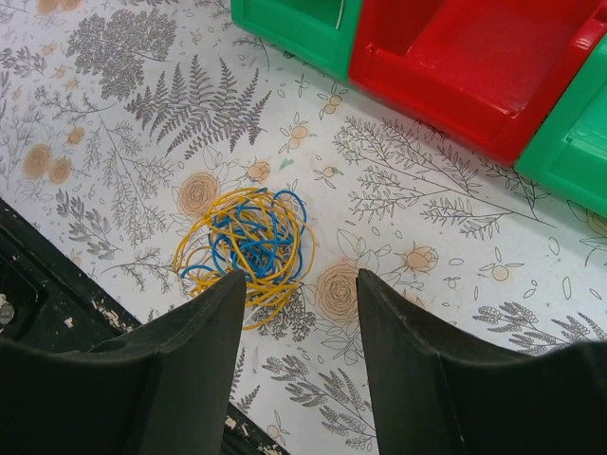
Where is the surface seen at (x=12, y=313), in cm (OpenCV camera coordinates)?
(-27.2, 7.6, 34.4)

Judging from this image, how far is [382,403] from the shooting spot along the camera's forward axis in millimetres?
103

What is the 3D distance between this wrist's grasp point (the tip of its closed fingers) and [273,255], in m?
0.105

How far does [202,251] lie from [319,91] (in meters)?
0.157

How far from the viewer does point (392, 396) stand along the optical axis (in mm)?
92

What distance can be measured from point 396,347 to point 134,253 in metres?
0.288

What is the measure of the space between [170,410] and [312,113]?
0.848 feet

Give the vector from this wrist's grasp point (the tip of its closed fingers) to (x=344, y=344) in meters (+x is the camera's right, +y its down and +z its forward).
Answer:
(0.028, 0.055, 0.096)

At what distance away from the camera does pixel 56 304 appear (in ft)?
1.131

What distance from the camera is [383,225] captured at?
254 mm

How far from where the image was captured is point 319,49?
0.258 metres

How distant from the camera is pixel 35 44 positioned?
1.446 ft

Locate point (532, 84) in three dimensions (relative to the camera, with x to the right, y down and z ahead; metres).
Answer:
(0.148, -0.095, 0.239)

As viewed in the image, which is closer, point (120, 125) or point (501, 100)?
point (501, 100)

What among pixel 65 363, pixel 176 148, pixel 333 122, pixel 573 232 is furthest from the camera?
pixel 176 148

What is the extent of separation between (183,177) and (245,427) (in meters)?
0.203

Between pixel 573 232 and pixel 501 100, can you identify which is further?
pixel 501 100

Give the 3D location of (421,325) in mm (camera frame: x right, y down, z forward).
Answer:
(29, 23, 90)

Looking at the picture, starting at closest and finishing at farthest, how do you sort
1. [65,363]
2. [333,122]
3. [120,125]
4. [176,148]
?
[65,363] < [333,122] < [176,148] < [120,125]

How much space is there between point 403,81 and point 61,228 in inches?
13.19

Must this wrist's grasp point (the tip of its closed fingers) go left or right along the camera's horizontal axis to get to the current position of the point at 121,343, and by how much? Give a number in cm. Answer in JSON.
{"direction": "left", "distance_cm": 3.6}

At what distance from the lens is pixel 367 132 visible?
0.894 ft

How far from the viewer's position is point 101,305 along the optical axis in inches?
12.92

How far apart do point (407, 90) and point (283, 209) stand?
4.51 inches

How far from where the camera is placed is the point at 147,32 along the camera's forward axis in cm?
37.8

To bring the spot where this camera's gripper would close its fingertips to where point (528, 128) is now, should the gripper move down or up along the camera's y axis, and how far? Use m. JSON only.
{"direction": "up", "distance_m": 0.073}

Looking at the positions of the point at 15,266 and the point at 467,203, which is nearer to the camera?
the point at 467,203
